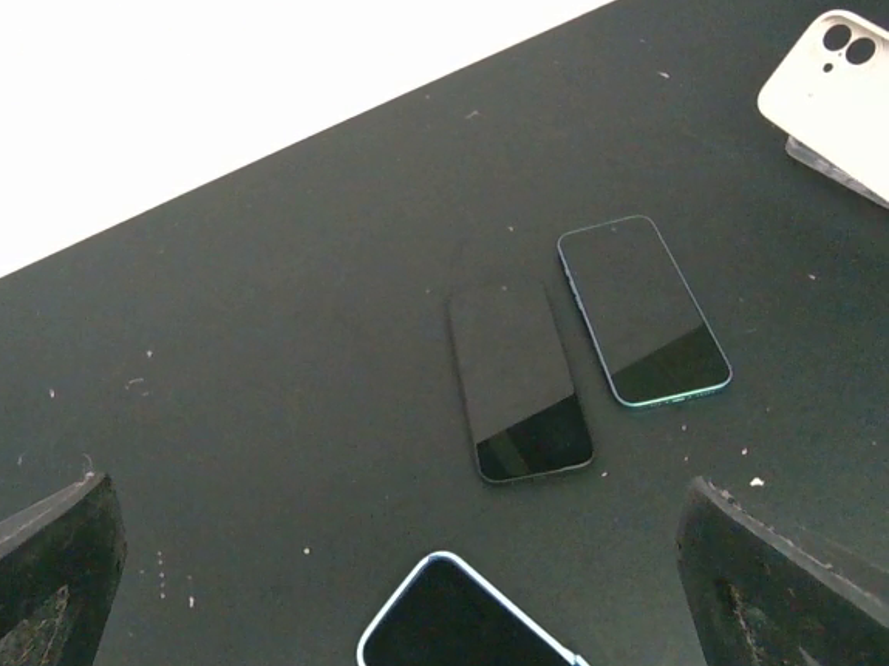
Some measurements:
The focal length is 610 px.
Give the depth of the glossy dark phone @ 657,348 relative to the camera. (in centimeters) 38.2 cm
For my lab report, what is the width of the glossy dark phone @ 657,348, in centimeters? 7.1 cm
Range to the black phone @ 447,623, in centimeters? 31.3 cm
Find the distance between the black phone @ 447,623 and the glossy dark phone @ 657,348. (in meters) 0.208 m
